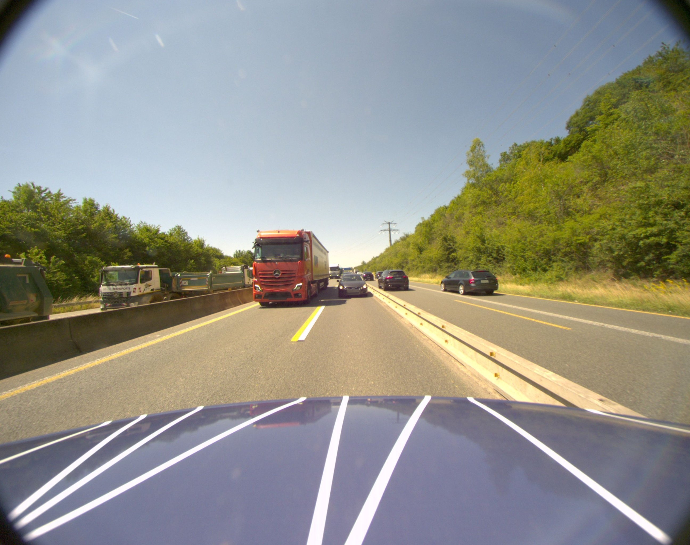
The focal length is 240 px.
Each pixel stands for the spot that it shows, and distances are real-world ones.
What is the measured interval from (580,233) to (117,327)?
2108 centimetres

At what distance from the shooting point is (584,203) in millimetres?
16309

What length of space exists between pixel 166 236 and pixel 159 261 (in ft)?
19.9

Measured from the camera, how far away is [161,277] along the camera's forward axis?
55.7ft

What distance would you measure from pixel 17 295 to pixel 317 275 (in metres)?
11.7

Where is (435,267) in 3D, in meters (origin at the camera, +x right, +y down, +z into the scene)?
(12.87, -1.15, 34.94)

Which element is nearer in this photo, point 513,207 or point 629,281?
point 629,281

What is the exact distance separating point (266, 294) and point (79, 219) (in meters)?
40.0

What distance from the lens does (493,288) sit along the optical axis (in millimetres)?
11108

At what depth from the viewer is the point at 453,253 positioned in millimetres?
29087

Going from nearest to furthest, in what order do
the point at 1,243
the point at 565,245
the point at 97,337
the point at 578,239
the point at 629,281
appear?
the point at 97,337, the point at 629,281, the point at 578,239, the point at 565,245, the point at 1,243

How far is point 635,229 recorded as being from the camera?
32.0ft

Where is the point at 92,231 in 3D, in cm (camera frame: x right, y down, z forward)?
(-3375, -579, 3226)

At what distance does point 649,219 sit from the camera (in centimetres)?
967

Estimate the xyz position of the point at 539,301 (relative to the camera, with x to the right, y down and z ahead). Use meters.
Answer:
(8.87, 1.21, 11.14)

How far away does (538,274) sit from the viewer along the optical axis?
15.7m

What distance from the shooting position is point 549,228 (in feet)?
54.1

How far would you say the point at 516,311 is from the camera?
9038 millimetres

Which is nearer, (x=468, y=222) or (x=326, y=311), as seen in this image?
(x=326, y=311)

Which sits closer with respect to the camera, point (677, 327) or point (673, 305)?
point (677, 327)

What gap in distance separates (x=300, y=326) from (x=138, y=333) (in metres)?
4.44

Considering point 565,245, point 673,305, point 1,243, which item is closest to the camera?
point 673,305

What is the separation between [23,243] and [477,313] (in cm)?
4052
